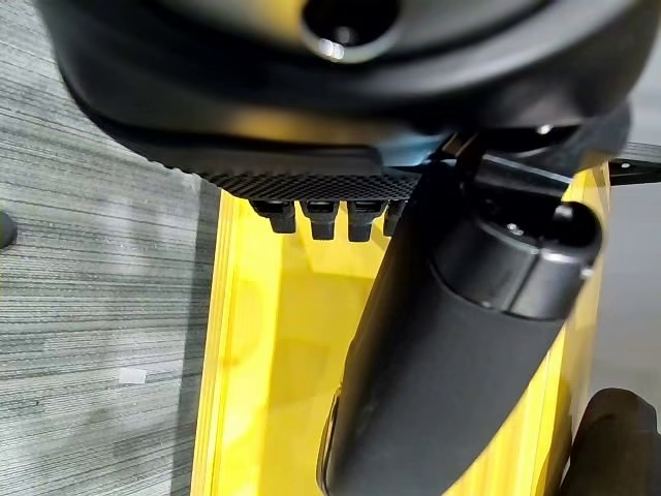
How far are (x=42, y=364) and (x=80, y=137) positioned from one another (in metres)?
0.348

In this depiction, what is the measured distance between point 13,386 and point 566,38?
2.255 ft

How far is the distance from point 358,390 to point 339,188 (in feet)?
0.173

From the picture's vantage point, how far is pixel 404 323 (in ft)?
0.203

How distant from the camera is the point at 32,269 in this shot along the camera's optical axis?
0.452 metres

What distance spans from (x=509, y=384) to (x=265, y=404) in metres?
0.529

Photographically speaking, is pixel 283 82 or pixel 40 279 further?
pixel 40 279

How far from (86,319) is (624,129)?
0.658m

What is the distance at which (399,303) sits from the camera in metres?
0.062

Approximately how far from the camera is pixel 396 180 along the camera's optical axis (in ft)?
0.249

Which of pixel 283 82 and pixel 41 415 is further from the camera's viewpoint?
pixel 41 415

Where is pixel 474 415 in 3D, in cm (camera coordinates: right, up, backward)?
(2.7, -3.3, -6.7)

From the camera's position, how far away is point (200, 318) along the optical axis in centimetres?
63.2

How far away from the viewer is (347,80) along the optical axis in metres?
0.043

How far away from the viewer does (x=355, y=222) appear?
149 mm

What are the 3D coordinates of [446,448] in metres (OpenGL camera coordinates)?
(0.023, -0.043, -0.073)

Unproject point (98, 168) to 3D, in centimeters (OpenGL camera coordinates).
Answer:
(-39.4, 14.7, -49.7)

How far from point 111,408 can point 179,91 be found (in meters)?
0.679

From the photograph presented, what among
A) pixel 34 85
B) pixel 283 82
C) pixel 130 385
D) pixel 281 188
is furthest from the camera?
pixel 130 385

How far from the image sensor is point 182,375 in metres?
0.617

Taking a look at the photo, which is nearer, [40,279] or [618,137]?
[618,137]

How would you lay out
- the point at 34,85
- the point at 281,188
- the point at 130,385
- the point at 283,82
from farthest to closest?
the point at 130,385, the point at 34,85, the point at 281,188, the point at 283,82

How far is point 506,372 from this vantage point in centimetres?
6.1
